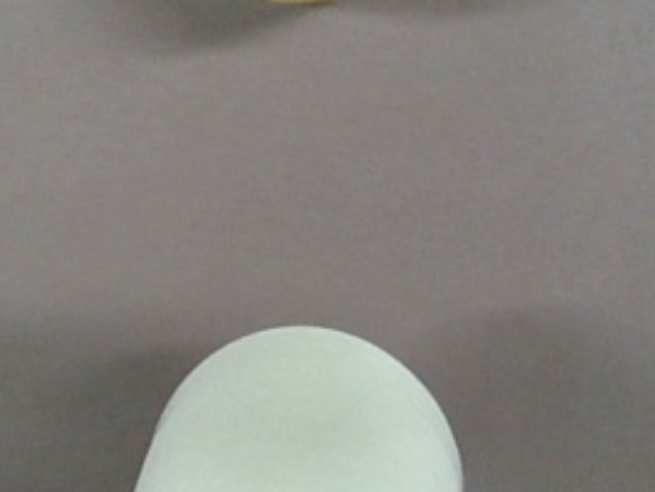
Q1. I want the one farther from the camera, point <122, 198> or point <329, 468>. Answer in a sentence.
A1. I think point <122, 198>.

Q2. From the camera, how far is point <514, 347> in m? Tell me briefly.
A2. Roughly 0.315 metres.

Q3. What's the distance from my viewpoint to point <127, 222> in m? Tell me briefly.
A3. Roughly 0.307 metres from the viewpoint.

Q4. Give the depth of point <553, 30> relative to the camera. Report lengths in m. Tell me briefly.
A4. Looks like 0.294 metres.

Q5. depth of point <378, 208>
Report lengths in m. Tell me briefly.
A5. Looks like 0.305 metres.

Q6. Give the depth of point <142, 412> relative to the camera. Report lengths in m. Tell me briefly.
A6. Somewhere near 0.321 metres.

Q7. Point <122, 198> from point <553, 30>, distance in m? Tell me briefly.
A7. Close to 0.145 metres.

